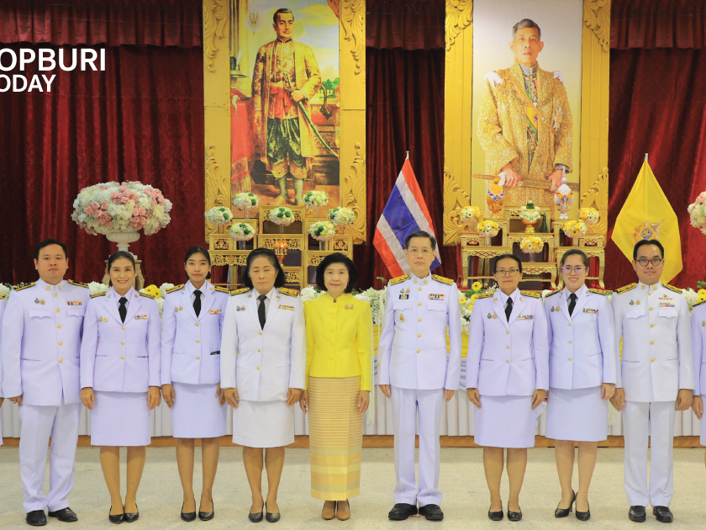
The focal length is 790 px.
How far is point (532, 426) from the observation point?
3.83 meters

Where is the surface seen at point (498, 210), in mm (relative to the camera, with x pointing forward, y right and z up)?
(7952, 1486, 552)

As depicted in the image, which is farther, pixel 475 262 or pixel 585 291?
pixel 475 262

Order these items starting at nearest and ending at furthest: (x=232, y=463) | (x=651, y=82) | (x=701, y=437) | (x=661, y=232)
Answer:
(x=701, y=437), (x=232, y=463), (x=661, y=232), (x=651, y=82)

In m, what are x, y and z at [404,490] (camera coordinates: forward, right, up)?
(3.89, 0.26, -1.12)

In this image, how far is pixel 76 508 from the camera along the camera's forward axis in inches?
164

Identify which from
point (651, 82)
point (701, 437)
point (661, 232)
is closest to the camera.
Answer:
point (701, 437)

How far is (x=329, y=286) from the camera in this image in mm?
3838

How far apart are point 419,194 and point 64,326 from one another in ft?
12.9

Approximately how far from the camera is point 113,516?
3914 mm

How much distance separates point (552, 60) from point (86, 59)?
5.22 metres

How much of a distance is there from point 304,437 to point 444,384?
1.92 metres

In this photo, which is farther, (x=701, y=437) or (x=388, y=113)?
(x=388, y=113)

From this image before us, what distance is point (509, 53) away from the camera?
8087 mm

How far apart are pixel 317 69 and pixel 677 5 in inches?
158

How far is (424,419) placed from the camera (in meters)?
3.86

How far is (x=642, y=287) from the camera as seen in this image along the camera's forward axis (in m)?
3.88

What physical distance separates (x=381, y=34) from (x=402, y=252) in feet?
10.2

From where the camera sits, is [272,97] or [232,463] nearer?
[232,463]

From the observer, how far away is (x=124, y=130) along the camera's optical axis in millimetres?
9252

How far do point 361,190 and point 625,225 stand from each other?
8.71 feet

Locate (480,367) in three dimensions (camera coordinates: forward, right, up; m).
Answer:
(3.87, 0.63, -0.51)

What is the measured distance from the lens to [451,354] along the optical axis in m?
3.85
